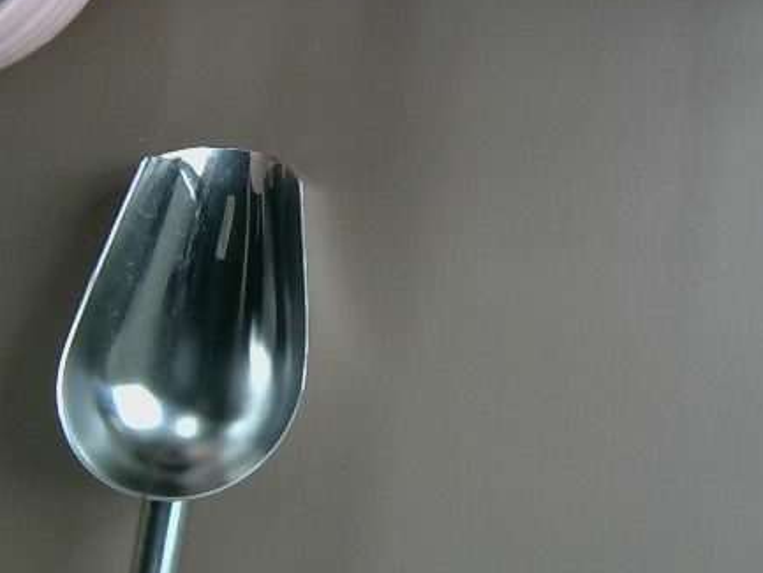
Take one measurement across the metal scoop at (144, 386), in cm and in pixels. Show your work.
Physical size ≈ 9.6 cm
Edges: (63, 355), (281, 440)
Size in the image = √((281 − 63)² + (440 − 355)²) = 234 px
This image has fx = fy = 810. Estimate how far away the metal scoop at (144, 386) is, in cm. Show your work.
Depth = focal length × physical size / size in the image = 810 × 9.6 / 234 = 33.2 cm
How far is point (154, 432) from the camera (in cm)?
34.0
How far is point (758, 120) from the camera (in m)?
0.37
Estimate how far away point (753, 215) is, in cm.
37.2
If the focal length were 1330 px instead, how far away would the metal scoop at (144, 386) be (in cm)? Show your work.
Depth = focal length × physical size / size in the image = 1330 × 9.6 / 234 = 54.6 cm
